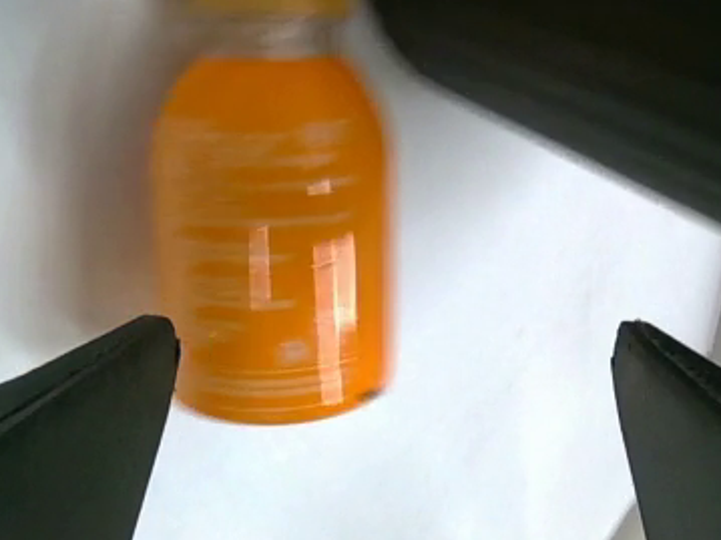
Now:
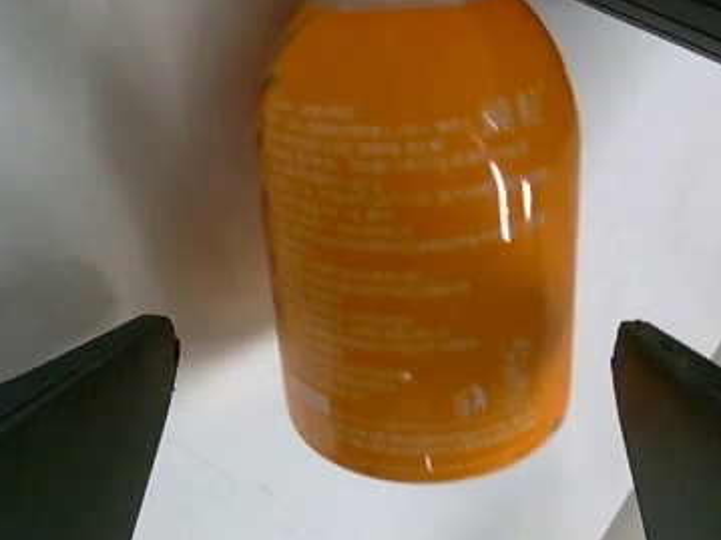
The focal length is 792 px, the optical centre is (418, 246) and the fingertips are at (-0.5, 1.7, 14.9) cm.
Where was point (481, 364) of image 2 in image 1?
[301, 322]
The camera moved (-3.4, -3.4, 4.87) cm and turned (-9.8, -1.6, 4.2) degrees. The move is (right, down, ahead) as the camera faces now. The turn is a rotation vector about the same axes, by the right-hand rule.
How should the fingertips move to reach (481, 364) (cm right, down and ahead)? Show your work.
Same point in image 1: (301, 322)
Lens distortion: small
Without the rotation = (301, 322) rotated by (9.8, 1.6, -4.2) degrees = (325, 194)
Parallax in y = 194 − 364 = -170 px
Pixels from centre = 194 − 246 = -52 px
Depth = (focal length × move down − pixels from centre × move ahead) ÷ parallax = (792 × (-3.4) − (-52) × 4.87) ÷ (-170) = (-2692.8 − (-253.24)) ÷ (-170) = -2439.56 ÷ (-170) = 14.4 cm
Right of the camera = (x − centre x) × depth ÷ focal length = (481 − 418) × 14.4 ÷ 792 = 1.1 cm
Down from the camera = (y − centre y) × depth ÷ focal length = (364 − 246) × 14.4 ÷ 792 = 2.1 cm
Offset = (right, down, depth) − fingertips = (1.1, 2.1, 14.4) − (-0.5, 1.7, 14.9) = (1.6, 0.4, -0.5) cm
Would closing now pinch that exact spot? yes
